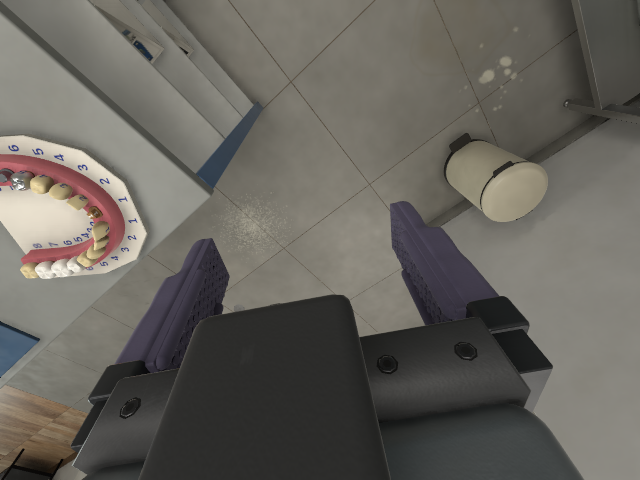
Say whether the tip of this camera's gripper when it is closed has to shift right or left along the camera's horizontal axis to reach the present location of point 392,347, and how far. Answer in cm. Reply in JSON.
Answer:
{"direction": "right", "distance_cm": 2.5}

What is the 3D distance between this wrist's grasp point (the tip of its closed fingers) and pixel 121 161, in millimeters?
405

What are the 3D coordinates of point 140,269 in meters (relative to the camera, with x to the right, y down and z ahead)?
(-1.019, 0.167, 1.620)

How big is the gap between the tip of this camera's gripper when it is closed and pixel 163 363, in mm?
88

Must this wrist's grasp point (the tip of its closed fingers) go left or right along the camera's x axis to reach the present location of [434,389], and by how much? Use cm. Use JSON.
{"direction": "right", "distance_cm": 3.2}

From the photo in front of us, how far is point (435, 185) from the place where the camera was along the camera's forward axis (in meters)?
1.463

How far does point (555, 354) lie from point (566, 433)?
0.684 feet

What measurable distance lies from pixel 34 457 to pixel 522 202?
4.438 m

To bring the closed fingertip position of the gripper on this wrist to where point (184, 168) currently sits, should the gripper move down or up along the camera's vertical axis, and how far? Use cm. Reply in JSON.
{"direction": "up", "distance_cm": 11.2}

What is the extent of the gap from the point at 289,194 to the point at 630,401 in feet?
4.365

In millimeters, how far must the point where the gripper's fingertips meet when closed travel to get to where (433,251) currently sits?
71

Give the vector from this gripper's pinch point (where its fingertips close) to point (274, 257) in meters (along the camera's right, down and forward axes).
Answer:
(-0.253, 0.099, 1.481)

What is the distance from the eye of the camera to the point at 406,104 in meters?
1.244

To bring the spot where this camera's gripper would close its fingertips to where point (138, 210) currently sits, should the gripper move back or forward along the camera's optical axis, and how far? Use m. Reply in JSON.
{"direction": "forward", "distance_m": 0.300}

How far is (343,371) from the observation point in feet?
0.138

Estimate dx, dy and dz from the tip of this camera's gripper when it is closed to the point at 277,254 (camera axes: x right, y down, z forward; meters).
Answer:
(-0.234, 0.082, 1.471)

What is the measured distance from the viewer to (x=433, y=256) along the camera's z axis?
108 millimetres

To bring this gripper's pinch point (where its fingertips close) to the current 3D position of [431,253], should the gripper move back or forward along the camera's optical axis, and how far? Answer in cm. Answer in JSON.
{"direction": "back", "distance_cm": 4.9}

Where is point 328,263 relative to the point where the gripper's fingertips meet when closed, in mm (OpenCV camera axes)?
(59, 138, 1532)

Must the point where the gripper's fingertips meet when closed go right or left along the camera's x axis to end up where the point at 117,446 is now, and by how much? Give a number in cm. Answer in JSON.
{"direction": "left", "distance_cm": 3.5}
